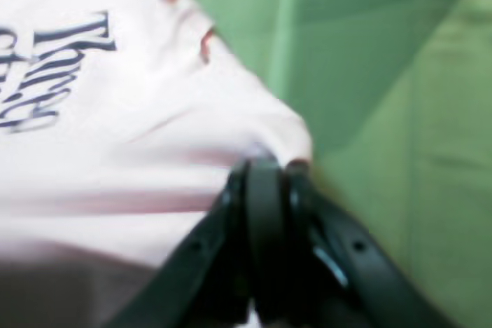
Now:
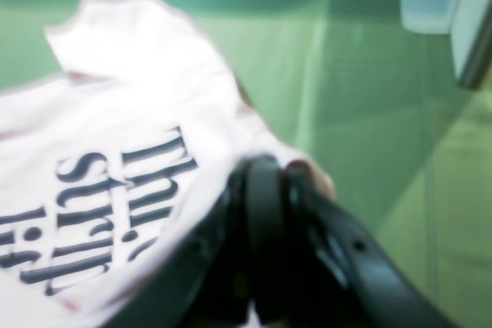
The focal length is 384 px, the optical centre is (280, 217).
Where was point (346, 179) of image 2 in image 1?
[328, 79]
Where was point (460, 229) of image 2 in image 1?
[441, 131]
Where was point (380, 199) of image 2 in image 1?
[362, 101]
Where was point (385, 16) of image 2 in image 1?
out of view
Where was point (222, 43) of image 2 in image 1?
out of view
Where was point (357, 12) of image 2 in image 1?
out of view
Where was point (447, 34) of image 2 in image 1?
out of view
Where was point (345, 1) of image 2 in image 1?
out of view
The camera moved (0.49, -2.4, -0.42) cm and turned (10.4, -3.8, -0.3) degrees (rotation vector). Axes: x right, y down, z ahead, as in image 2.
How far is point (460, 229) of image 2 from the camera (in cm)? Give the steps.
In image 1: (441, 131)
Lens distortion: small
With the camera's turn undone = (441, 131) rotated by (-10.4, 3.8, 0.3) degrees = (468, 202)
Parallax in y = 202 - 229 = -27 px
Pixels from centre = 202 - 217 = -15 px
Depth = (focal length × move down - pixels from centre × move ahead) / parallax = (384 × (-2.4) - (-15) × (-0.42)) / (-27) = (-921.6 - 6.3) / (-27) = -927.9 / (-27) = 34.4 cm
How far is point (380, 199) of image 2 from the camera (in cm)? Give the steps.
In image 1: (362, 101)
Lens distortion: small
With the camera's turn undone = (362, 101) rotated by (-10.4, 3.8, 0.3) degrees = (386, 173)
Parallax in y = 173 - 199 = -26 px
Pixels from centre = 173 - 217 = -44 px
Depth = (focal length × move down - pixels from centre × move ahead) / parallax = (384 × (-2.4) - (-44) × (-0.42)) / (-26) = (-921.6 - 18.48) / (-26) = -940.08 / (-26) = 36.2 cm
